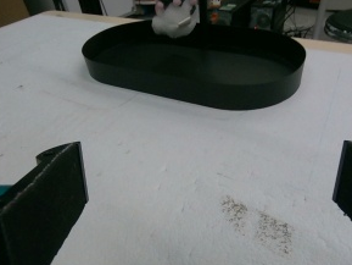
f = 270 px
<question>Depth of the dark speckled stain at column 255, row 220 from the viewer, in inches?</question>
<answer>Approximately 7 inches</answer>
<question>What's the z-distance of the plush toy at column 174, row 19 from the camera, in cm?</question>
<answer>Approximately 35 centimeters</answer>
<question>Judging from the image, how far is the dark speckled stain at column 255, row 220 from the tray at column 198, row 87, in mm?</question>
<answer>Approximately 149 millimeters</answer>
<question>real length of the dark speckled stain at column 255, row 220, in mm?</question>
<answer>Approximately 46 millimeters</answer>
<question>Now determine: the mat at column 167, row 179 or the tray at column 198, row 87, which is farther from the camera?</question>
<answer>The tray</answer>
